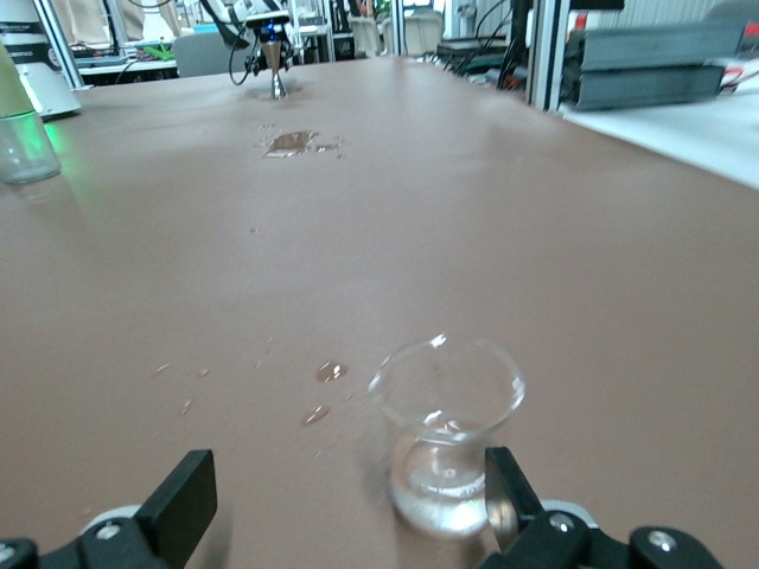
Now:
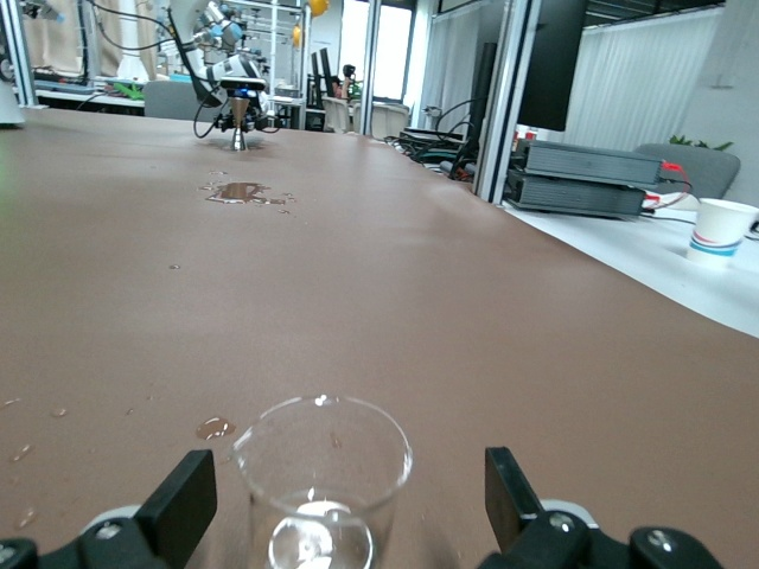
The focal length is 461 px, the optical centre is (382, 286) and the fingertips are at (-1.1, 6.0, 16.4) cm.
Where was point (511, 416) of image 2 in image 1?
[602, 334]
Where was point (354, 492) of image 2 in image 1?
[474, 416]
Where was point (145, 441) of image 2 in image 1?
[276, 388]
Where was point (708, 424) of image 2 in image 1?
out of view
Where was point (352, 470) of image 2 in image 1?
[470, 396]
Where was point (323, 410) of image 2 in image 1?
[438, 349]
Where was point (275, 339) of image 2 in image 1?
[362, 286]
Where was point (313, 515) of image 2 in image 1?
[442, 436]
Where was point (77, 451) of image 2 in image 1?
[226, 401]
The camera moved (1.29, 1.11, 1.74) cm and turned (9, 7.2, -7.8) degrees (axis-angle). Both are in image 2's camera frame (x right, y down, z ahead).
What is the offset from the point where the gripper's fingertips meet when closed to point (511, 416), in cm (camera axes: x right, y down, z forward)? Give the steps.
Match in image 1: (602, 334)
Lens distortion: small, but the shift is too small to rely on once the turn is undone
Depth ≈ 25.6 cm
Right of the camera = (x − centre x) × depth / focal length = (511 − 382) × 25.6 / 461 = 7.2 cm
Down from the camera = (y − centre y) × depth / focal length = (416 − 286) × 25.6 / 461 = 7.2 cm
Offset = (right, down, depth) − fingertips = (7.2, 7.2, 25.6) − (-1.1, 6.0, 16.4) = (8.3, 1.2, 9.2) cm
Is that point where the fingertips would close? no
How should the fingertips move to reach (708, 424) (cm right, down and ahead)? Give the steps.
Match in image 1: out of view, so can't triangulate
Depth ≈ 26.7 cm
Right of the camera ≈ 19.2 cm
Down from the camera ≈ 8.2 cm
Offset = (right, down, depth) − fingertips = (19.2, 8.2, 26.7) − (-1.1, 6.0, 16.4) = (20.3, 2.2, 10.3) cm
Is that point where the fingertips would close? no
